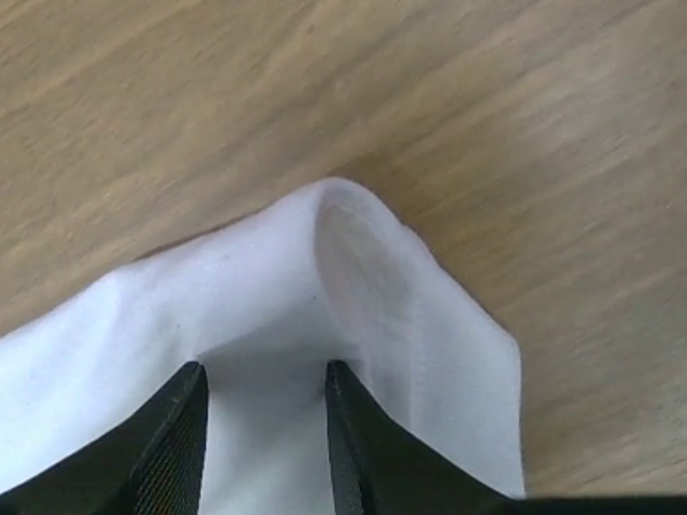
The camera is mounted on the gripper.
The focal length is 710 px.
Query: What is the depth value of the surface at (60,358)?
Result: Approx. 16 cm.
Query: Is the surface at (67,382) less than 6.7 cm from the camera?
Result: No.
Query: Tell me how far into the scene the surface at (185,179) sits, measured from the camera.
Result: Approx. 15 cm.
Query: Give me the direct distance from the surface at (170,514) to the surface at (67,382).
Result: Approx. 7 cm.
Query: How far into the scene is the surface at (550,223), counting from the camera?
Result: Approx. 14 cm.
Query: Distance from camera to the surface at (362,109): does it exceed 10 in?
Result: No.
